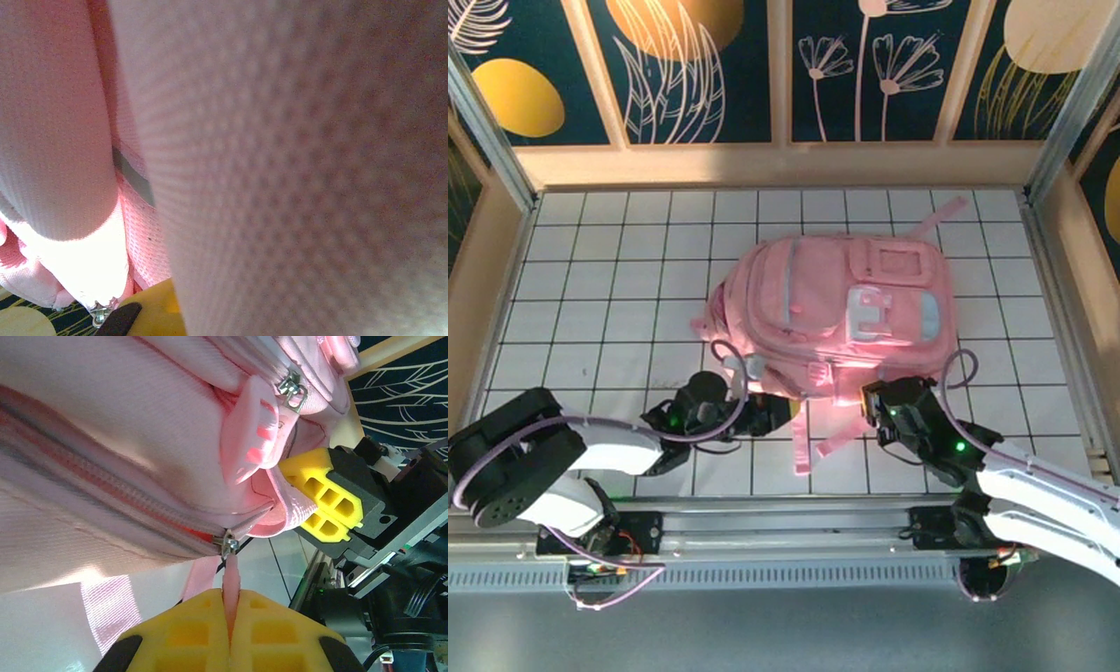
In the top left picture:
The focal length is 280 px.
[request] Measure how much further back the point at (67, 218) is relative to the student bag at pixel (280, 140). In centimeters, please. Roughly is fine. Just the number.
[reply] 7
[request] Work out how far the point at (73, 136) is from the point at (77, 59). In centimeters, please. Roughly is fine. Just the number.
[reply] 3
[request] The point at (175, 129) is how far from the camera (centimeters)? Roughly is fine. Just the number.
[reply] 6
